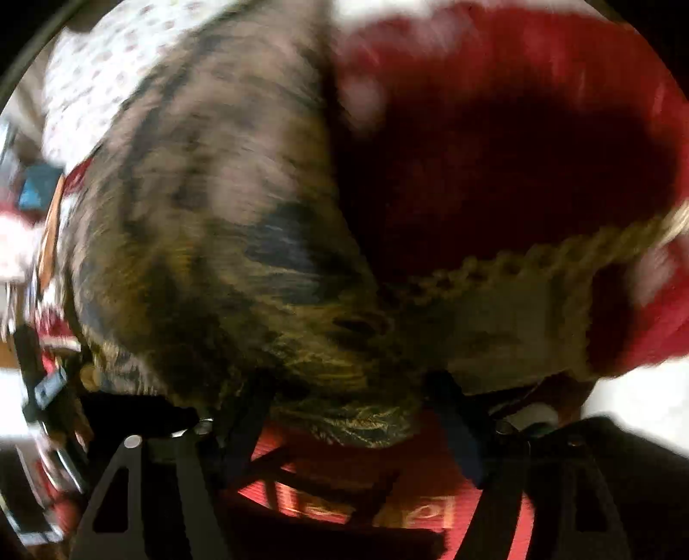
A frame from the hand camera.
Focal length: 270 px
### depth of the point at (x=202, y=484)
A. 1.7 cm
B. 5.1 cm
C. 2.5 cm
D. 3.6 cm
B.

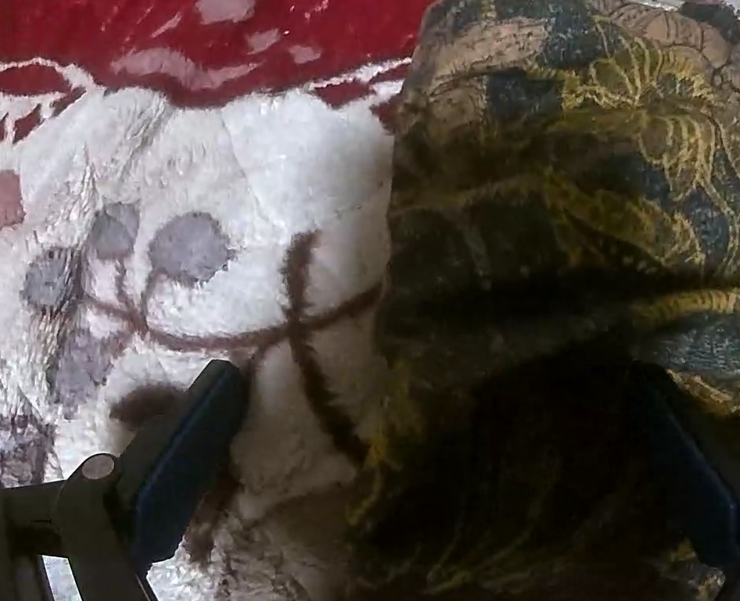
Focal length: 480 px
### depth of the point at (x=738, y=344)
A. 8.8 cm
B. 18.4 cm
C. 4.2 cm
A.

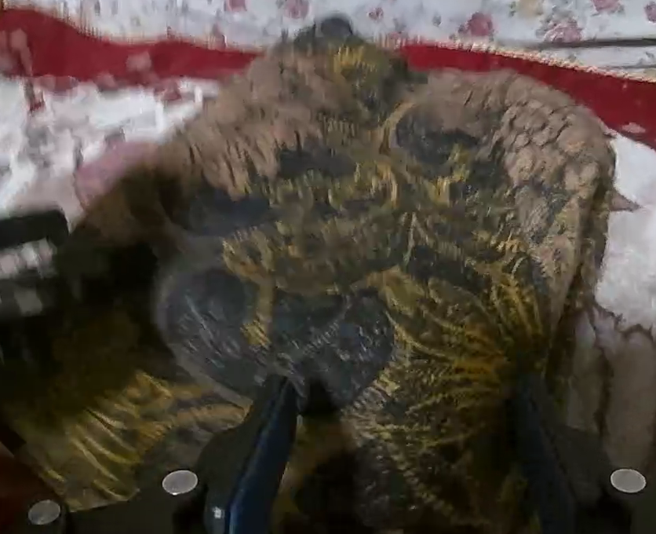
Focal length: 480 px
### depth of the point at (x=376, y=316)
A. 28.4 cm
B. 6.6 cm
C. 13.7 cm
C.

